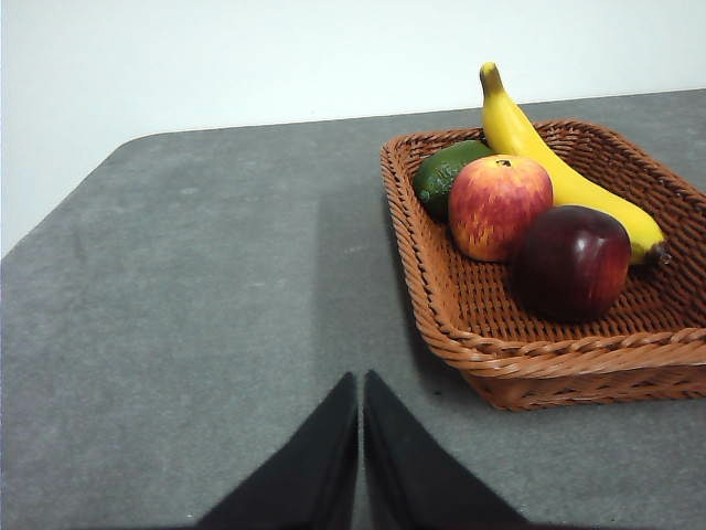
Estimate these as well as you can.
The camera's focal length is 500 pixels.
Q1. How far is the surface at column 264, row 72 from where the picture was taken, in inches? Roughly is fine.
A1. The camera is 26 in from the surface at column 264, row 72.

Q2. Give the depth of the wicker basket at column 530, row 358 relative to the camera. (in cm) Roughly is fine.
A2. I'd estimate 21 cm.

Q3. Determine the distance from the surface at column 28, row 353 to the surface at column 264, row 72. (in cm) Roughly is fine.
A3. Roughly 46 cm in a straight line.

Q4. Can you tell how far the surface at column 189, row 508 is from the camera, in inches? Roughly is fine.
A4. 9 in.

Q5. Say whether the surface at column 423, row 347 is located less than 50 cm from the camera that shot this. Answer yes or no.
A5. yes

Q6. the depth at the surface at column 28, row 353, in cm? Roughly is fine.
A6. Looks like 32 cm.

